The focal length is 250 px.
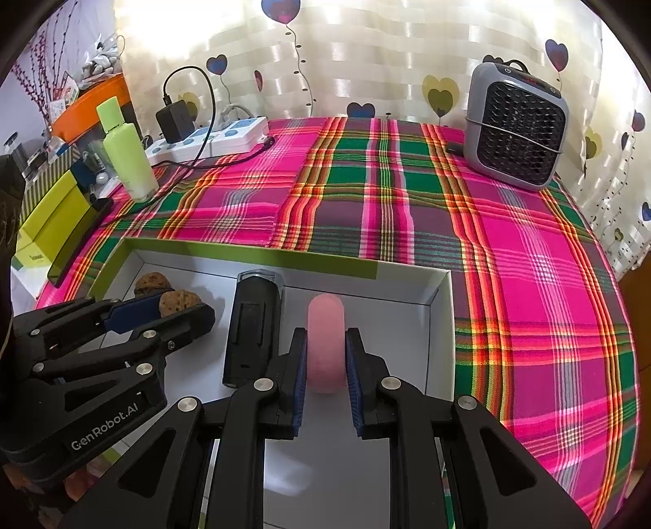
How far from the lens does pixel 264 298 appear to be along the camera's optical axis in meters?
0.131

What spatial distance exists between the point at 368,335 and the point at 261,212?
137 millimetres

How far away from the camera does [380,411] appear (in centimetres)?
6.8

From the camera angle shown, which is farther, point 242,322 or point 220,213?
point 220,213

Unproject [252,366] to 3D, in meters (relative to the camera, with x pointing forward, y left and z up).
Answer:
(0.111, 0.034, -0.045)

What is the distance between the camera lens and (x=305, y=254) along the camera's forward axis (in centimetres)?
12.9

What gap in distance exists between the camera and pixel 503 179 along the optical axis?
0.685 feet

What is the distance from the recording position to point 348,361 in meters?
0.101

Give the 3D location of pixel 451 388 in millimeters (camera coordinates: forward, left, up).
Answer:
(81, -50, -45)

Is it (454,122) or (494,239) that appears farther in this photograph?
(454,122)

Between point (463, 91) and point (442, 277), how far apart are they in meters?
0.363

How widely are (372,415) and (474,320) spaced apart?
0.339ft

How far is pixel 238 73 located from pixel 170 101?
0.464 ft

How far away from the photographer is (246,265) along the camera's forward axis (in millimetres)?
149

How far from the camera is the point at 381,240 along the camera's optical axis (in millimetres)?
176

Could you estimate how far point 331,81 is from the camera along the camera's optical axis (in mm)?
314

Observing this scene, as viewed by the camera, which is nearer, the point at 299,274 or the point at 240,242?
the point at 299,274

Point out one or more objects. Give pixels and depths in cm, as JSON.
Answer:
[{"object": "heater", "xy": [515, 126], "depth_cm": 15.8}, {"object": "power strip", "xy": [212, 136], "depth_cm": 29.2}, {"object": "black case", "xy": [254, 326], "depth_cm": 12.2}, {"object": "bottle", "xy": [128, 157], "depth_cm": 21.4}]
